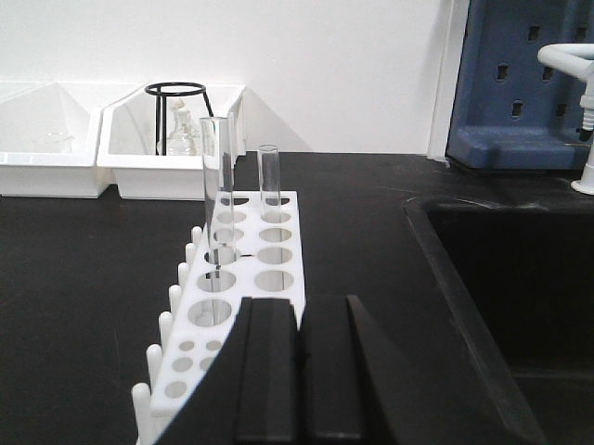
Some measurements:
* **the point at 583,144 z-depth:** 68 centimeters.
* **estimated depth of the black sink near 501,279:** 63 centimeters.
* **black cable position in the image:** No black cable in this image.
